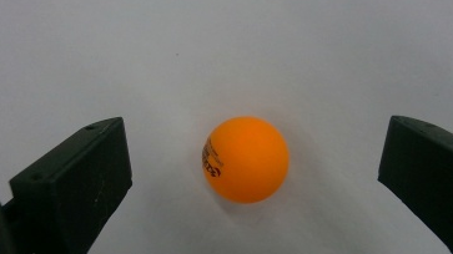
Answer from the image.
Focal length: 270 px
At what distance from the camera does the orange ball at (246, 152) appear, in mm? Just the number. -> 111
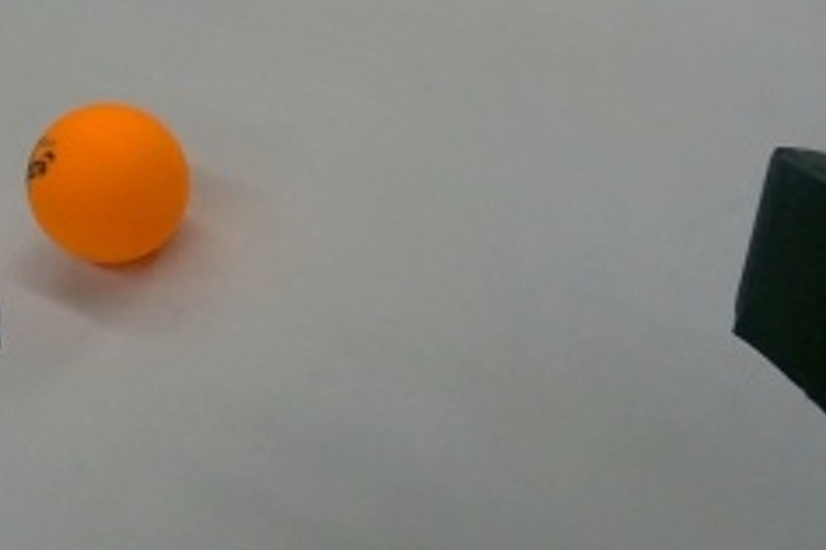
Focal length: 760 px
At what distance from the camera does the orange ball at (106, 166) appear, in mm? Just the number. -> 176
